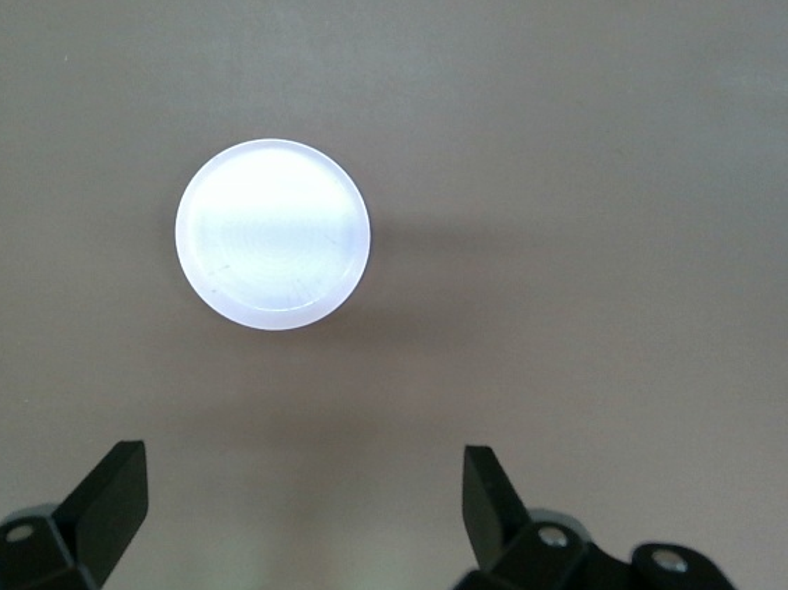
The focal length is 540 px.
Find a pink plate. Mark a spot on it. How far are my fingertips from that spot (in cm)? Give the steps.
Where the fingertips would meet: pixel (309, 458), depth ≈ 16.4 cm
Pink plate: pixel (272, 233), depth ≈ 52.5 cm
Ahead = object depth - fingertip depth = 52.5 - 16.4 = 36.1 cm
Right of the fingertips ≈ -5.9 cm
Down from the fingertips ≈ -8.7 cm
Total distance = √(ahead² + right² + down²) = √(36.1² + (-5.9)² + (-8.7)²) = 37.6 cm
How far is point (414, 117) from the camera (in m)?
0.51
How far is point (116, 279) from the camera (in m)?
0.54
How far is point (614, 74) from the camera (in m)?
0.51
